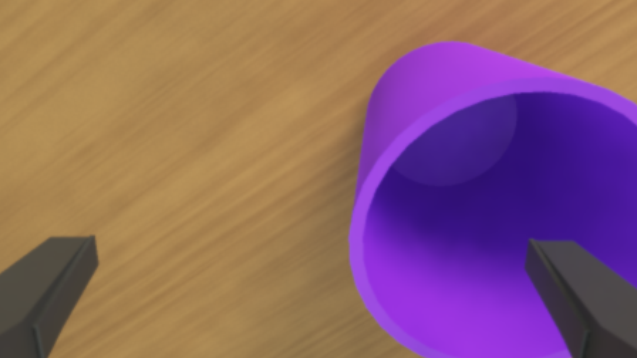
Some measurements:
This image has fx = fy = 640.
> how much the gripper must go left-right, up-down and front-back for touching pixel (619, 67), in inches? Positive means right and down and forward.
[3.9, -0.3, 4.1]
> how much the gripper must go left-right, up-down and front-back for touching pixel (147, 296), in inches? Count right and down and forward as positive.
[-2.5, 3.2, 4.0]
> how much the gripper must go left-right, up-down and front-back for touching pixel (74, 14), in inches? Count right and down and forward as positive.
[-2.9, -1.0, 3.9]
> Does the end effector need a leftward or rightward shift to align with the cup?
right
> How far ahead, along the approach direction, is the cup from the gripper fingers, in inches?
3.3
